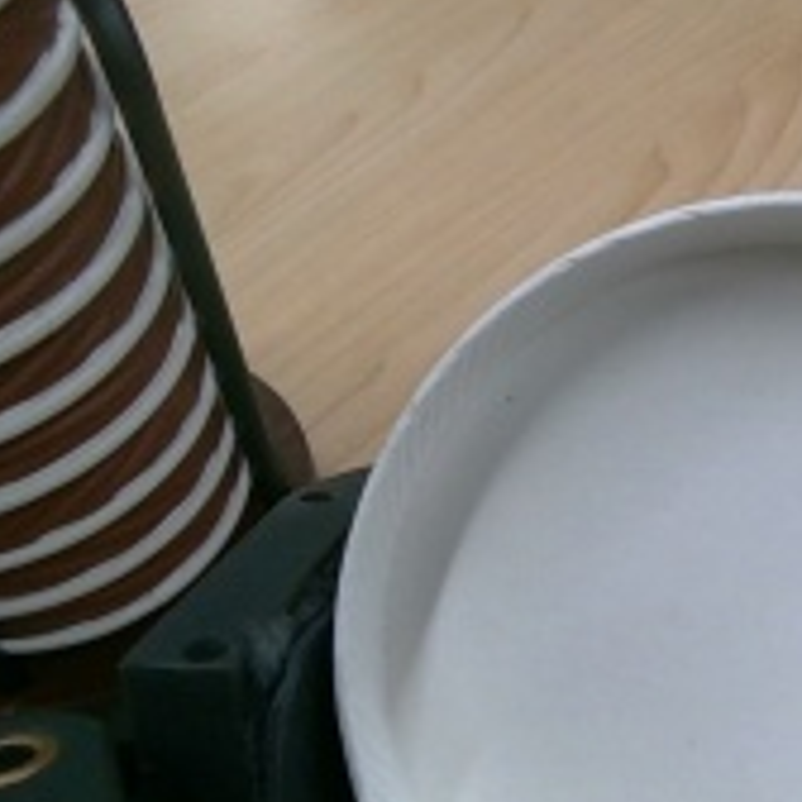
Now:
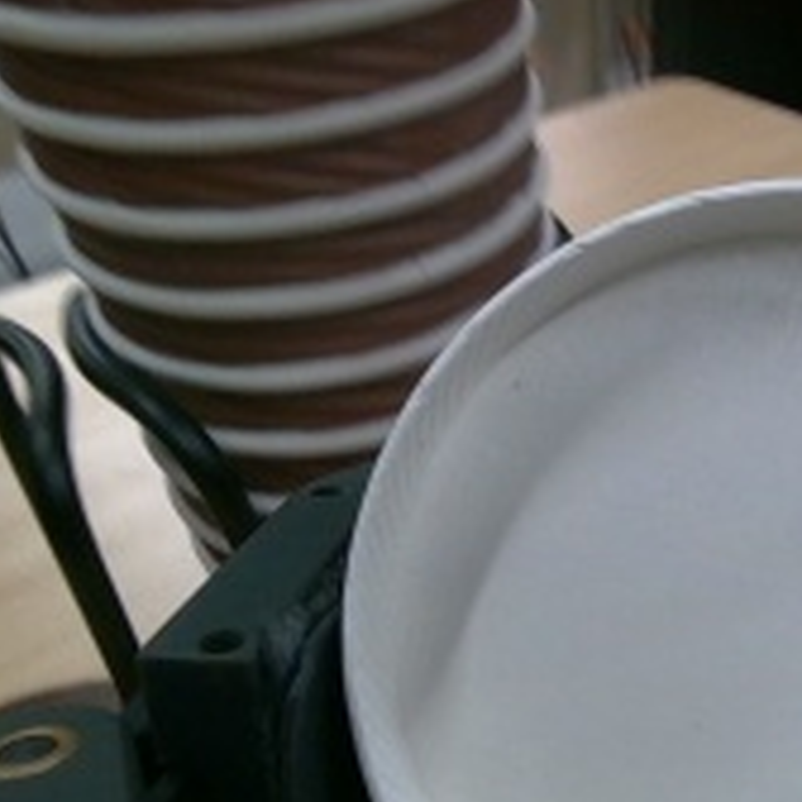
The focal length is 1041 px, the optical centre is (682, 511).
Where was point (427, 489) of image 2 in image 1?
moved
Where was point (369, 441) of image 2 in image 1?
out of view
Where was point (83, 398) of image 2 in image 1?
out of view
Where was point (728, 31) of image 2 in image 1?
out of view
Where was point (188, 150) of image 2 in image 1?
out of view
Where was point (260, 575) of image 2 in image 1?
on the gripper
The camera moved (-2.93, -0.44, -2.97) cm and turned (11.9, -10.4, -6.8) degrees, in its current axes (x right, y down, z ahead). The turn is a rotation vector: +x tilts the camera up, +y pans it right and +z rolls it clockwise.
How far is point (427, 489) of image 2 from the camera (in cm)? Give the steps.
Match in image 1: it moved, so can't triangulate
Depth ≈ 8.0 cm
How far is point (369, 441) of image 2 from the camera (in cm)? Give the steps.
Match in image 1: out of view, so can't triangulate
Depth ≈ 18.2 cm
